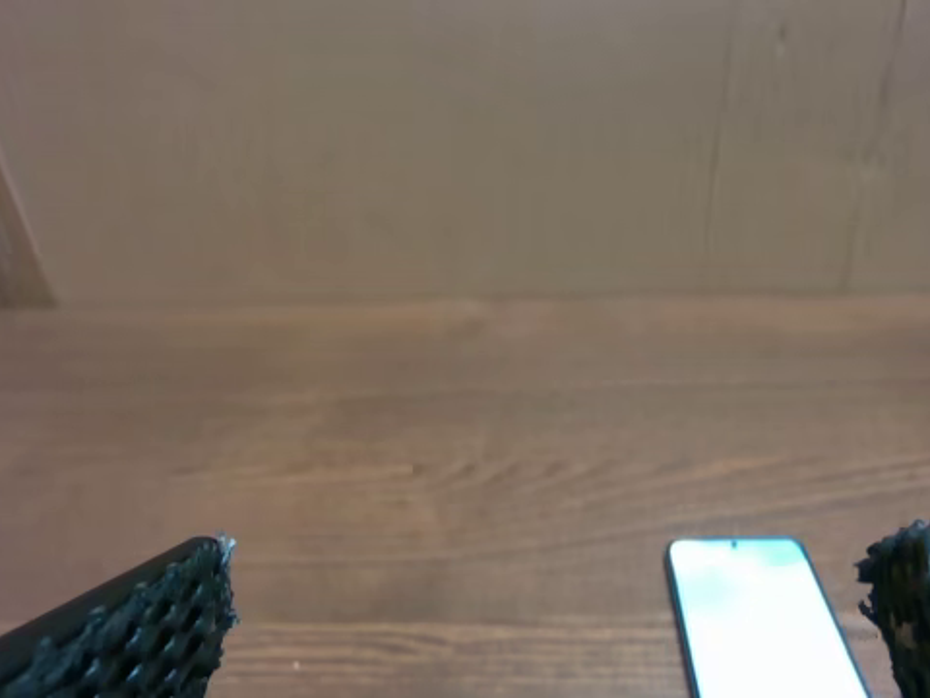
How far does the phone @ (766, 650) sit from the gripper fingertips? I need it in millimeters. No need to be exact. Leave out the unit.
246
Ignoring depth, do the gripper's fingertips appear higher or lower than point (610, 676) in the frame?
higher
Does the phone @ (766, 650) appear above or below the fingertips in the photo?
below
